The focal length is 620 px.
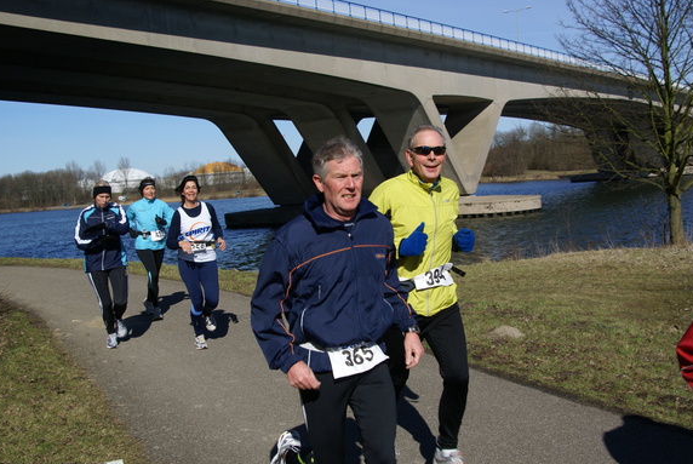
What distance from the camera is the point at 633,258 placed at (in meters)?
14.2

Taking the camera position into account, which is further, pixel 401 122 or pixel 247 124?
pixel 247 124

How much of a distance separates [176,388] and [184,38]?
2087 centimetres

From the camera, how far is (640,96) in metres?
19.8

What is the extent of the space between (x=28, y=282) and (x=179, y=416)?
1195cm

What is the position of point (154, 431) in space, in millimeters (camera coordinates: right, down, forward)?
(-1593, 1659, 5179)

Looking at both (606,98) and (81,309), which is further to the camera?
(606,98)

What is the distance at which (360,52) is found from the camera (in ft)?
104

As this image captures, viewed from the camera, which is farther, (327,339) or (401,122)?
(401,122)

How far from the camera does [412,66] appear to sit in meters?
34.6

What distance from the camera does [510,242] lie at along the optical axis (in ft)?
83.1

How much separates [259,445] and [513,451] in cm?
189

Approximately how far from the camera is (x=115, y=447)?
4.83m

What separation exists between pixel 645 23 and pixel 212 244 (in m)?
13.6

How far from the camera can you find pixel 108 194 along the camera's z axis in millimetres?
8704

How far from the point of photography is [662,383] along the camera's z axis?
550 cm

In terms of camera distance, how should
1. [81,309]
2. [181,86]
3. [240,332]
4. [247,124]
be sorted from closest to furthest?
1. [240,332]
2. [81,309]
3. [181,86]
4. [247,124]

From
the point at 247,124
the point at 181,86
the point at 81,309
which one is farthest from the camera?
the point at 247,124

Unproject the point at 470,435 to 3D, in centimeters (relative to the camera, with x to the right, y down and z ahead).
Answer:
(95, 155, 473)

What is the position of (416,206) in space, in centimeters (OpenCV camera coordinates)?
(48, -17, 429)

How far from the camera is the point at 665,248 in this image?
15295mm

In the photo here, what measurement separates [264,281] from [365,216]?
657 mm

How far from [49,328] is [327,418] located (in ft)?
25.9
